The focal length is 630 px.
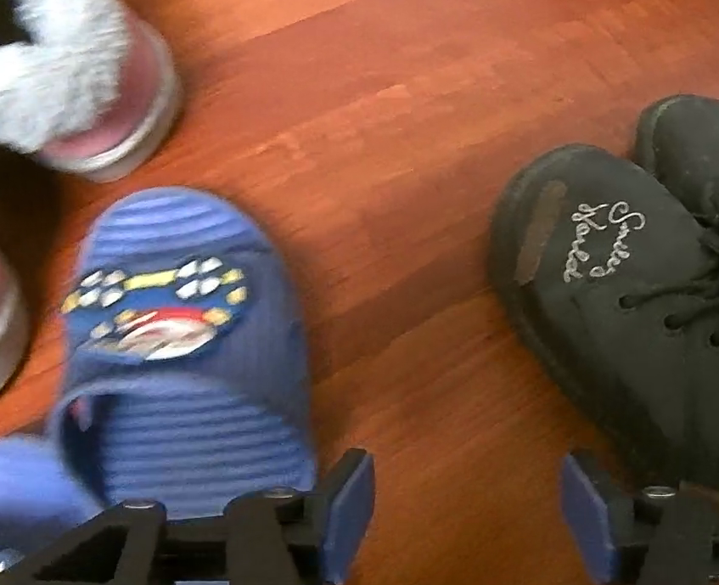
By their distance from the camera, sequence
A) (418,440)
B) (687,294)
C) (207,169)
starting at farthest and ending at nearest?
(207,169) → (418,440) → (687,294)

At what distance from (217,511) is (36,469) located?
64 mm

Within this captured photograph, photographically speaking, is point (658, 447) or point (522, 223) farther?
point (522, 223)

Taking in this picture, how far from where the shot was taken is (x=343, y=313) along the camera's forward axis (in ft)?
0.76

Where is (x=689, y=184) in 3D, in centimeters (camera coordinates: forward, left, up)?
(21.7, -12.4, 4.2)

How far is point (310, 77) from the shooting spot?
0.28 m

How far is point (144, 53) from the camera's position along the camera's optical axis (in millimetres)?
226

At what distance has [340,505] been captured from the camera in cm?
10.5

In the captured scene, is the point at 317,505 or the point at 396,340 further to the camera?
the point at 396,340

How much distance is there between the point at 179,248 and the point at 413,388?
0.307 ft

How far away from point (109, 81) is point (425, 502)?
0.17 meters

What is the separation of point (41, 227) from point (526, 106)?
220 millimetres

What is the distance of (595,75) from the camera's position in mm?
282

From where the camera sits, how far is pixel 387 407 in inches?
8.56

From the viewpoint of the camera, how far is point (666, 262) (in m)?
0.19

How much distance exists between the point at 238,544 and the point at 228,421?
0.11 m

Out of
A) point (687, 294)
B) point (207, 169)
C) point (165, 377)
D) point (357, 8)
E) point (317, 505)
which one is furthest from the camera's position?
point (357, 8)

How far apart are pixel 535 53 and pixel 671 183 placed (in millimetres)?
104

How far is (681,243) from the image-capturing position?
7.66 inches

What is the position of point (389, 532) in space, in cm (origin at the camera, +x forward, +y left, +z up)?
(20.0, -0.8, -7.9)

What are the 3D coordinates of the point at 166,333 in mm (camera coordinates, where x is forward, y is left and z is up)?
(174, 55, -11)

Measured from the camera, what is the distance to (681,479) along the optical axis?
164 millimetres
